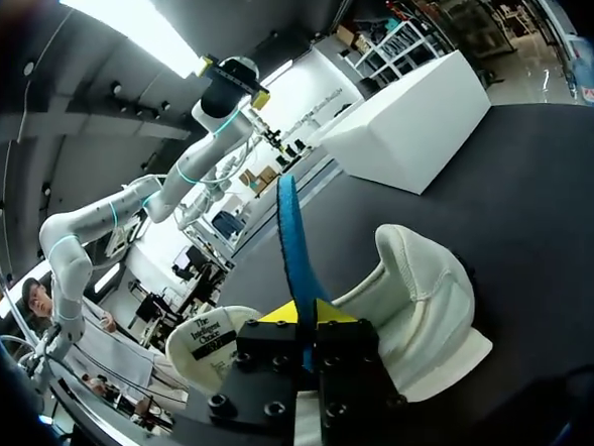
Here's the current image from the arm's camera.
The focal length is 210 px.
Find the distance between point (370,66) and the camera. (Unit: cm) Its depth is about 362.0 cm.
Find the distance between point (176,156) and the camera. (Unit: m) That's 4.354 m.
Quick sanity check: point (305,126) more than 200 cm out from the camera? yes
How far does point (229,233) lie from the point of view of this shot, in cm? Close to 355.8 cm.
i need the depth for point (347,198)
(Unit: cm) Roughly 51.9 cm from the viewpoint.
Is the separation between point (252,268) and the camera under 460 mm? no
